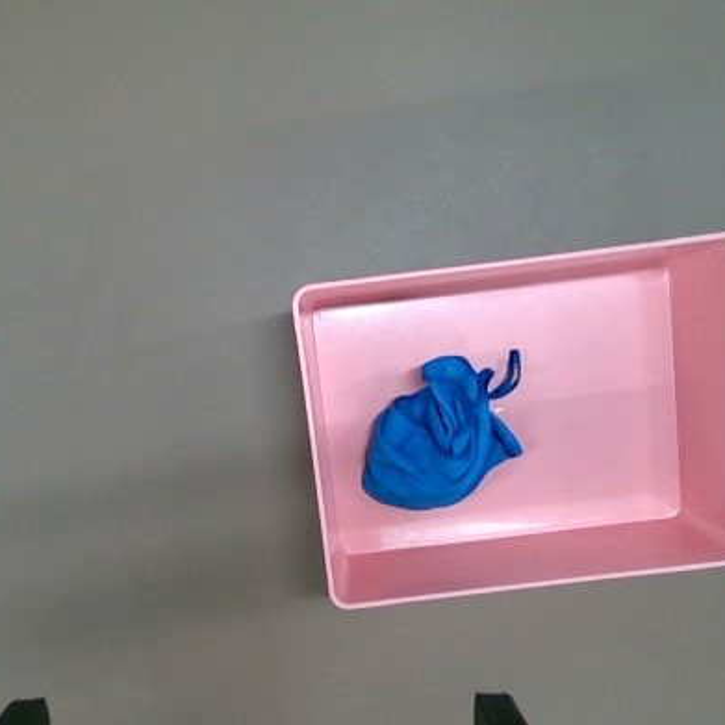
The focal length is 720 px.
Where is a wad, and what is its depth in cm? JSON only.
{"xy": [436, 438], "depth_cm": 58.0}
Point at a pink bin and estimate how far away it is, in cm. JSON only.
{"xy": [317, 462], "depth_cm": 54.3}
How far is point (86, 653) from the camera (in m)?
0.66
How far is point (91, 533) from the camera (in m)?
0.64
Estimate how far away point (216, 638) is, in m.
0.65
